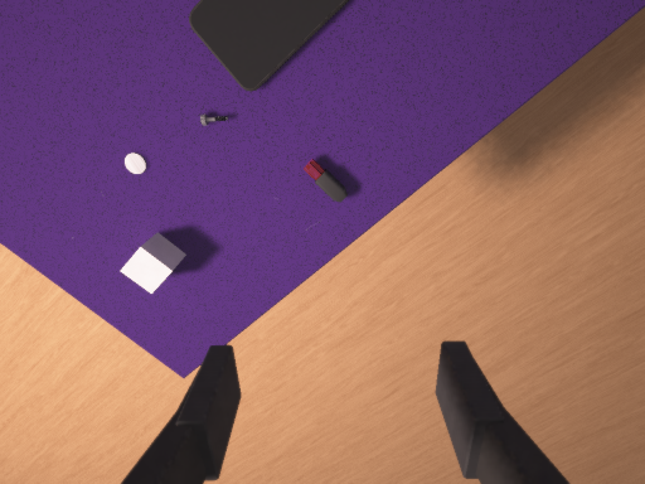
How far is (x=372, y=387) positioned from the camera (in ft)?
4.278

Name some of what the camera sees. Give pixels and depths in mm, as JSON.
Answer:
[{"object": "bolt", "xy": [208, 120], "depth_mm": 313}, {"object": "plug", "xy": [326, 182], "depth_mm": 324}, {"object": "block", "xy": [153, 262], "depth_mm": 338}, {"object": "coin", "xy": [135, 163], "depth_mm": 335}]

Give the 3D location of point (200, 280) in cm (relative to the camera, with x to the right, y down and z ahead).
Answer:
(-12.8, 4.1, 38.5)

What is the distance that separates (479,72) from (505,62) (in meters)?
0.021

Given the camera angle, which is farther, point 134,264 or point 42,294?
point 42,294

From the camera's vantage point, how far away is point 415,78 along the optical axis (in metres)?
0.301

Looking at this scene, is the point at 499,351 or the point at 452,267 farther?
the point at 499,351

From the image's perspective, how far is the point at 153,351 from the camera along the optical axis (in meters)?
0.425

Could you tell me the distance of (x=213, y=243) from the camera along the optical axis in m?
0.367

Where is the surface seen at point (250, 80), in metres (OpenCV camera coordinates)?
(-0.059, -0.132, 0.298)

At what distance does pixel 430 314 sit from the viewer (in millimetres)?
1173

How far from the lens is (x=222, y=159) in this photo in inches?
13.11

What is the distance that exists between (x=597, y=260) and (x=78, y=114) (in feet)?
4.230

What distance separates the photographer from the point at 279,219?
0.355m

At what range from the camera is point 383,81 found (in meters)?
0.303

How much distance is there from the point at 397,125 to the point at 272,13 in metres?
0.132

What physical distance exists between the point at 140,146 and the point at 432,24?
0.882 ft

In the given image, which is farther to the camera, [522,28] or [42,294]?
[42,294]
